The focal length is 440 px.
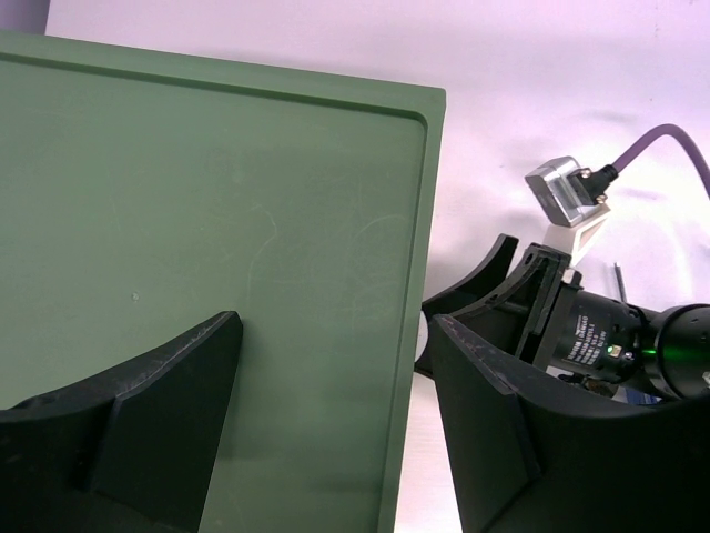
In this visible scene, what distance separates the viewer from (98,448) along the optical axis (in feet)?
0.22

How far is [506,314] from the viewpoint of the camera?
0.860 ft

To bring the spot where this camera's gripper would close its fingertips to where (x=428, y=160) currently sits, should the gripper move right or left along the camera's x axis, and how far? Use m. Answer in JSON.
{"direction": "right", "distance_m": 0.034}

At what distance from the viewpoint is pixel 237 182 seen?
15.8 cm

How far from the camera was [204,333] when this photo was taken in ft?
0.39

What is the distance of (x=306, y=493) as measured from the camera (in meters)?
0.15

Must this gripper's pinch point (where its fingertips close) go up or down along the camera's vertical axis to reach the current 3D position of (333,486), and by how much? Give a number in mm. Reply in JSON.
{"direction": "down", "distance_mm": 58}

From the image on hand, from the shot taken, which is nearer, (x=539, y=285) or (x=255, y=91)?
(x=255, y=91)

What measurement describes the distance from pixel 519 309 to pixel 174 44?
0.38 meters

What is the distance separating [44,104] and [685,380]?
1.068 ft

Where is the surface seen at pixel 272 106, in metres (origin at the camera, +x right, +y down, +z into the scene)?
(-0.029, -0.063, 0.162)

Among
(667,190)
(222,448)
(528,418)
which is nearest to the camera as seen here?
(528,418)

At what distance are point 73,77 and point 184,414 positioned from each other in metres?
0.14

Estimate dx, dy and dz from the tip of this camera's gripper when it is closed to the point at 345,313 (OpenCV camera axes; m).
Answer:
(0.004, -0.003, 0.006)

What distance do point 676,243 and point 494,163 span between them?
0.17 meters

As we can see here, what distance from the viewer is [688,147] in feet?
1.28

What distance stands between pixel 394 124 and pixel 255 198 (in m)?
0.06

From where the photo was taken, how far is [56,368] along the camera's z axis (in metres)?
0.15

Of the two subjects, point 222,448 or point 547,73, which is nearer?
point 222,448

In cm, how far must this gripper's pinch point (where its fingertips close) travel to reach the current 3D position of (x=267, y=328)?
2.4

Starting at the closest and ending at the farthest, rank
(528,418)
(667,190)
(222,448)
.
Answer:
(528,418) < (222,448) < (667,190)

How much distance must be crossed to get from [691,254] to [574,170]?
20.3cm

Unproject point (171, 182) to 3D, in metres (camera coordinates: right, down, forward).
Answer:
(-0.066, -0.034, 0.159)

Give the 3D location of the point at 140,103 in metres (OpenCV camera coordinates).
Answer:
(-0.079, -0.064, 0.162)

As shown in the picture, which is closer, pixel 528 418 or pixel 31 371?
pixel 528 418

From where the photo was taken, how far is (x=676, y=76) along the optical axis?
0.40 m

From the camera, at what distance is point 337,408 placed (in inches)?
6.00
